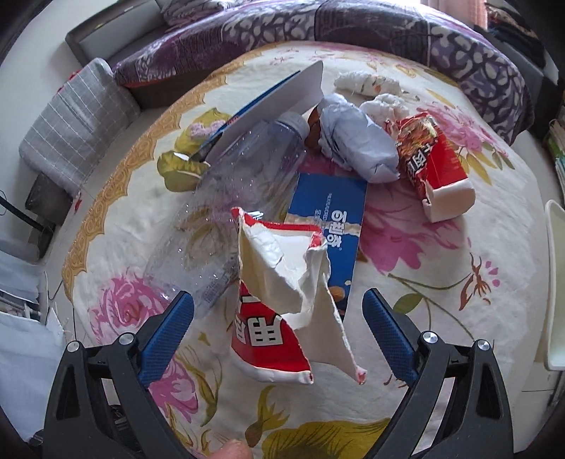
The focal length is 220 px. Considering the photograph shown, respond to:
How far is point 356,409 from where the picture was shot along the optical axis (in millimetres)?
106

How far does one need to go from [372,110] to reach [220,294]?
0.21 metres

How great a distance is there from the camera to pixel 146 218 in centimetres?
21.1

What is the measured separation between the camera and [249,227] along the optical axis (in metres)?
0.10

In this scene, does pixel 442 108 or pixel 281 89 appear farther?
pixel 442 108

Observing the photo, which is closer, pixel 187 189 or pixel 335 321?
pixel 335 321

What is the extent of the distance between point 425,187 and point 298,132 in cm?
11.1

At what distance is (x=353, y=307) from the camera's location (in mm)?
137

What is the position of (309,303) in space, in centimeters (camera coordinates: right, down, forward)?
(1.5, 3.3, 10.0)

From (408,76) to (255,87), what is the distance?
24.4cm

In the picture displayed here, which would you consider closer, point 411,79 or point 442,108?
point 442,108

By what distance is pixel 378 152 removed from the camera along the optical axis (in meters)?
0.14

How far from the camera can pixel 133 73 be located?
2.186 feet

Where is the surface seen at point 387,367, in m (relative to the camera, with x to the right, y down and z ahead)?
(0.074, 0.090, 0.114)

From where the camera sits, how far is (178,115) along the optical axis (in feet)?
0.97

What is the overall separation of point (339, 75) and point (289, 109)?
12.6 cm

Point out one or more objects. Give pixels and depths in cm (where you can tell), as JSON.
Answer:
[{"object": "grey checked cushion", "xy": [74, 123]}, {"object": "red carton", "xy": [434, 162], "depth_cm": 12.7}, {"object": "clear plastic bottle", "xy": [229, 197]}, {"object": "floral-covered table", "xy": [441, 300], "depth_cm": 12.2}, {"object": "grey crumpled bag", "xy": [356, 141], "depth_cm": 14.4}, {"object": "blue box", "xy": [328, 226], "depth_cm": 14.7}]

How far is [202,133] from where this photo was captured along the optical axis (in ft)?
0.74
